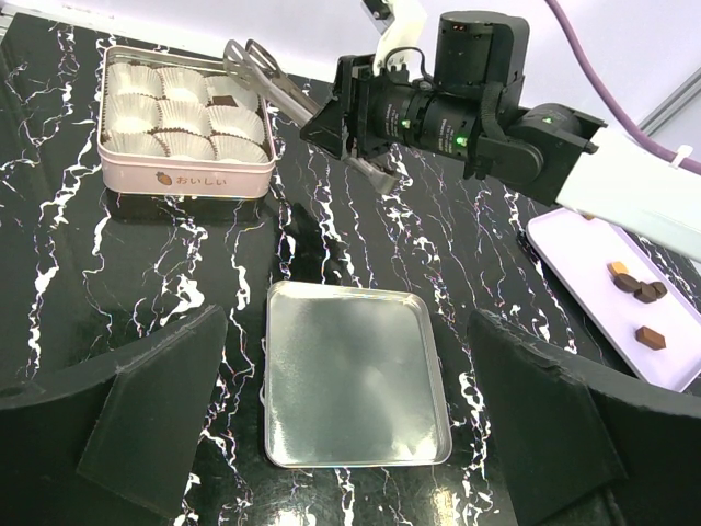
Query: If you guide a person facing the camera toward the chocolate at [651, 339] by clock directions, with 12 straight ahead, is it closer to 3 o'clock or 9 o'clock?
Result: 9 o'clock
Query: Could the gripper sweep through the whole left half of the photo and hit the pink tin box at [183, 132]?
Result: yes
